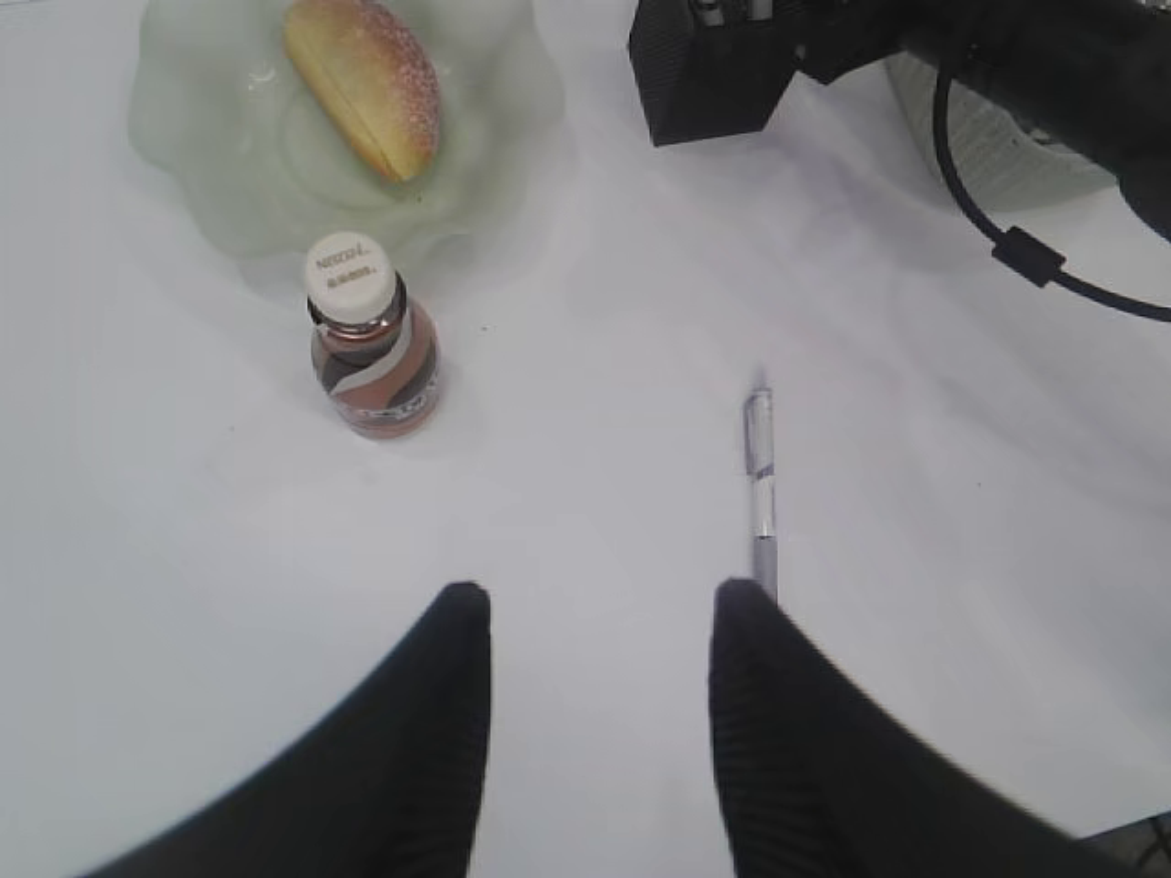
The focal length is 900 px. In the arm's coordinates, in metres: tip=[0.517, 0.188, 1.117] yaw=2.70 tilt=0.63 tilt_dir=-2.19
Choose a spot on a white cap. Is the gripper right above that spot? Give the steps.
White cap: pixel (352, 282)
Where the gripper would land: (502, 643)
Gap right in the picture: about -0.065 m
Gap up in the picture: about 0.128 m
Picture right, in the arm's axes = (cos(yaw), sin(yaw)) = (cos(2.70), sin(2.70)) = (-0.904, 0.427)
Picture up, in the arm's axes = (-sin(yaw), cos(yaw)) = (-0.427, -0.904)
Move = gap right * picture right + gap up * picture up = -0.065 * (-0.904, 0.427) + 0.128 * (-0.427, -0.904) = (0.004, -0.143) m
Target = tip + move = (0.517, 0.188) + (0.004, -0.143) = (0.521, 0.045) m
Distance to move = sqrt(0.004^2 + (-0.143)^2) = 0.143 m
Lined up (within 0.02 m)? 0.143 >= 0.02, so no
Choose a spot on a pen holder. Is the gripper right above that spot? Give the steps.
Pen holder: pixel (709, 81)
Where the gripper would land: (502, 643)
Gap right in the picture: about 0.100 m
Gap up in the picture: about 0.294 m
Picture right, in the arm's axes = (cos(yaw), sin(yaw)) = (cos(2.70), sin(2.70)) = (-0.904, 0.427)
Picture up, in the arm's axes = (-sin(yaw), cos(yaw)) = (-0.427, -0.904)
Move = gap right * picture right + gap up * picture up = 0.100 * (-0.904, 0.427) + 0.294 * (-0.427, -0.904) = (-0.216, -0.223) m
Target = tip + move = (0.517, 0.188) + (-0.216, -0.223) = (0.301, -0.035) m
Distance to move = sqrt((-0.216)^2 + (-0.223)^2) = 0.310 m
Lined up (within 0.02 m)? 0.310 >= 0.02, so no
